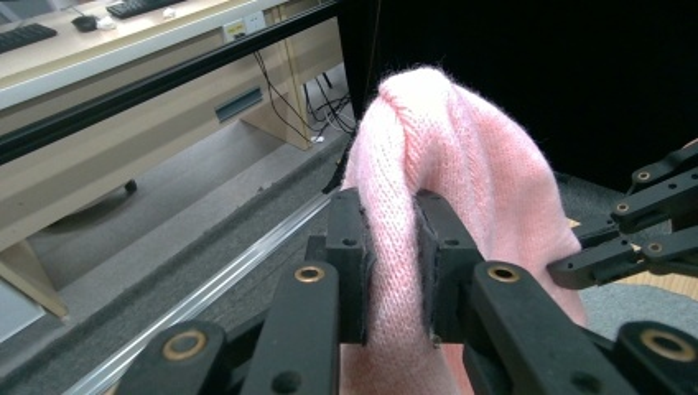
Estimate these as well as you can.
Work out how far the spot at x=539, y=111 is from the camera's viewpoint.
=> 127.1 cm from the camera.
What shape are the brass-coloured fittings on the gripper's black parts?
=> Round, like rings
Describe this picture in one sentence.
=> A black robotic gripper holds up a soft pink knitted fabric, with a second gripper at the right and a desk with computer keyboards in the background.
Distance of the spot at x=366, y=144 from the lens?
=> It's about 11.2 cm away.
Work out which of the spot at x=665, y=292 and the spot at x=335, y=293 is closer to the camera.
=> Pretty sure it's the spot at x=335, y=293.
What depth would a depth sensor at the camera report for the knit @ x=428, y=165?
=> Roughly 10.6 cm.
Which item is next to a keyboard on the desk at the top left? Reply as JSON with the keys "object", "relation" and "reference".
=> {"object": "computer mouse", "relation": "next to", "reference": "keyboard"}
